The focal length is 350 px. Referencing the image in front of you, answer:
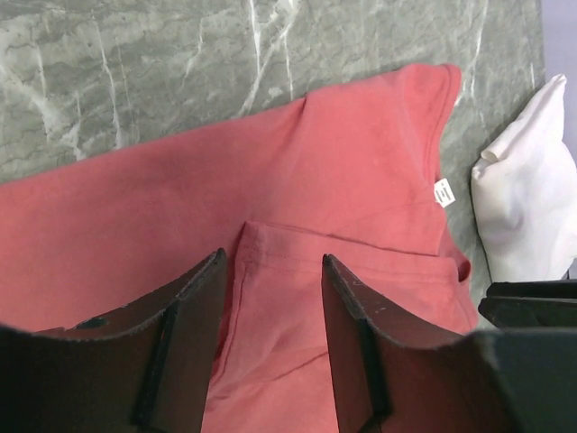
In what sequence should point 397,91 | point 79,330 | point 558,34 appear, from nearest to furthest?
point 79,330 < point 397,91 < point 558,34

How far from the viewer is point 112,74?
15.0cm

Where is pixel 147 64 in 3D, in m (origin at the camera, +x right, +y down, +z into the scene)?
(-0.063, -0.069, 0.157)

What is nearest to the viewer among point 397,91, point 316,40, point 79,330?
point 79,330

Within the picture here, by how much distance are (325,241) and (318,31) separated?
0.13m

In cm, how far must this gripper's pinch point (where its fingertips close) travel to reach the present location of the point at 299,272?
5.6

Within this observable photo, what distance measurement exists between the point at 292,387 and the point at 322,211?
0.12 metres

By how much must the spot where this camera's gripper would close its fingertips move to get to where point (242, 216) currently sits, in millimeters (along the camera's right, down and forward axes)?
(-18, -19, 39)

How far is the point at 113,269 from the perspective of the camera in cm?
15.7

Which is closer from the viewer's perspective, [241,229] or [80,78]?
[80,78]

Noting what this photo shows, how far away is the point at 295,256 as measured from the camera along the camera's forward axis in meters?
0.20

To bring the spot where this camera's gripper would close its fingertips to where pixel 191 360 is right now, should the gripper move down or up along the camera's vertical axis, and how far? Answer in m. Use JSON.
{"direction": "down", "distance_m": 0.022}

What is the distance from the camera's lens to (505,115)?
1.230 ft

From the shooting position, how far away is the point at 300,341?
0.20 metres

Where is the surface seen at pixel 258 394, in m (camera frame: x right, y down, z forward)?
(-0.018, 0.107, 0.215)

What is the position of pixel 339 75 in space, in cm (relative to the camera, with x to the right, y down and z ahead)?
(3.4, -9.3, 22.7)

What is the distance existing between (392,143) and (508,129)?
198 mm

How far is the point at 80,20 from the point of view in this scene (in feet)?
0.46

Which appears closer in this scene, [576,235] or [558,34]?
[558,34]

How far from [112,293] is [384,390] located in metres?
0.14

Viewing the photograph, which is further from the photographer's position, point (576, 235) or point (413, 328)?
point (576, 235)

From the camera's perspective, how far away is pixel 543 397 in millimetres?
30

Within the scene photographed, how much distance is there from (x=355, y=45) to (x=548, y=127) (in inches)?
11.22

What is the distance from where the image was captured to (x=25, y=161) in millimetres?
135

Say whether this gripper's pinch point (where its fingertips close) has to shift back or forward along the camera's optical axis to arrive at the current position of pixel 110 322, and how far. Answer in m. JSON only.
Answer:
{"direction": "back", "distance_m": 0.074}

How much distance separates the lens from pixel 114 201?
6.05 inches

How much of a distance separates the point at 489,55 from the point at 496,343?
0.40 m
